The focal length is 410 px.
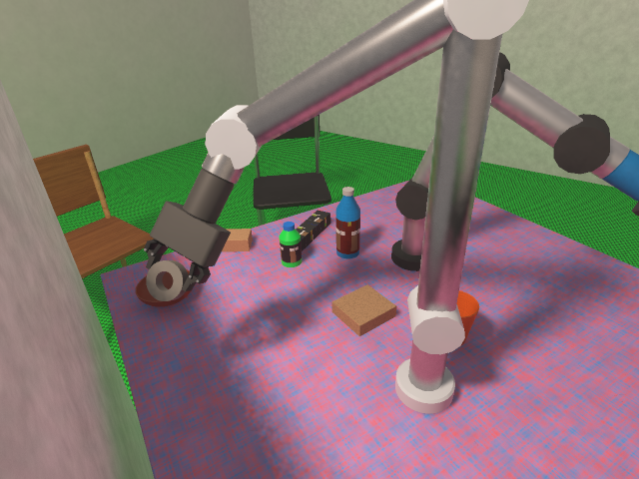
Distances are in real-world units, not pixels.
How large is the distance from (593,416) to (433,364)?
29.6 cm

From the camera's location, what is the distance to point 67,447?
0.400 m

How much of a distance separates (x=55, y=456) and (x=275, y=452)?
38.4cm

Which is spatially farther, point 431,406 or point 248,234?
point 248,234

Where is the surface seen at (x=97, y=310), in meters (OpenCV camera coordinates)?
(-1.208, 0.388, 2.240)

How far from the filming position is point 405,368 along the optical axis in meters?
0.761

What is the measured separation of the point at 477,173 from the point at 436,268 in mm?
146

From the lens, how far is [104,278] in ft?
3.590

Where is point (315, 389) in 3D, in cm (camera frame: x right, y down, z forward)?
(-0.8, 28.1, 76.9)

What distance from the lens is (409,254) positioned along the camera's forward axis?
108.4 cm

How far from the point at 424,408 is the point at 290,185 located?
1903mm

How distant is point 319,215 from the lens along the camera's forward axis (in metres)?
1.284

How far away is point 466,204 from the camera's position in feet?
1.747

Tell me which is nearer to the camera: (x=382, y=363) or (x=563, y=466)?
(x=563, y=466)

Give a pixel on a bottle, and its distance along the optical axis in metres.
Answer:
(290,245), 1.077 metres

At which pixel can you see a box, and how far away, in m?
(239,240), 1.170 m

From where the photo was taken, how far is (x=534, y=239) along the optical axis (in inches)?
47.01

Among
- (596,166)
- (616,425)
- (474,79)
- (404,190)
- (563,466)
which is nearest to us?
(474,79)

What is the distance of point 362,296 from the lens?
94.7 centimetres
